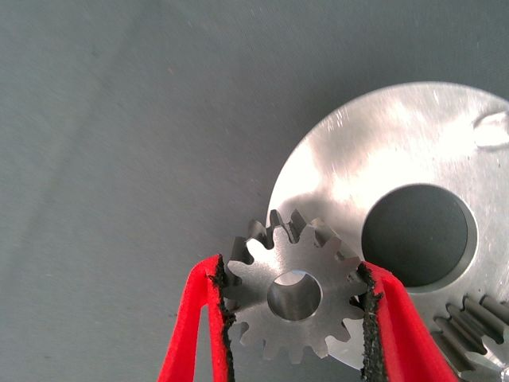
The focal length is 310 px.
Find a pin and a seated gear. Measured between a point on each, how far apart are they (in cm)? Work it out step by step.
Pin: at (493, 131), depth: about 11.7 cm
Seated gear: at (469, 326), depth: about 12.4 cm
Difference in the image plane: about 7.8 cm
Depth difference = 12.4 - 11.7 = 0.7 cm
Total distance = sqrt(difference in the image plane^2 + depth difference^2) = sqrt(7.8^2 + 0.7^2) = 7.8 cm
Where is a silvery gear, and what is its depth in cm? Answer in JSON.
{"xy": [262, 306], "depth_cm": 8.5}
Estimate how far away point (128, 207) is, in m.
0.154
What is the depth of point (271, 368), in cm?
15.8
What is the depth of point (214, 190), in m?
0.150
